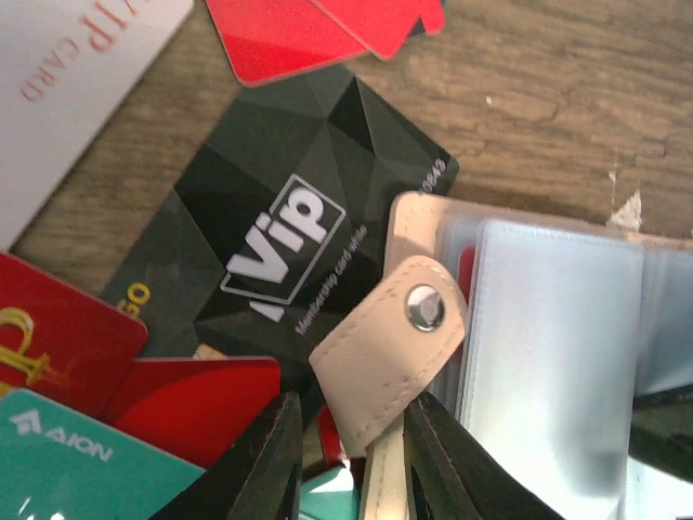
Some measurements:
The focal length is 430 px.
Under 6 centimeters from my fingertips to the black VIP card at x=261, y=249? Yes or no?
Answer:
Yes
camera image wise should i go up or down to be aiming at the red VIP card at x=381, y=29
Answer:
Move up in the image.
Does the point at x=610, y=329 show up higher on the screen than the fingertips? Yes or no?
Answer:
Yes.
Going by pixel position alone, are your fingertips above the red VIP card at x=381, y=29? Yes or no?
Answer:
No.
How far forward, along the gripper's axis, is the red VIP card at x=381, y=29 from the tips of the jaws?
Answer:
Approximately 4.2 centimeters.
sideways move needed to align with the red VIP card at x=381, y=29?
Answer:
That's 0.7 centimeters right.
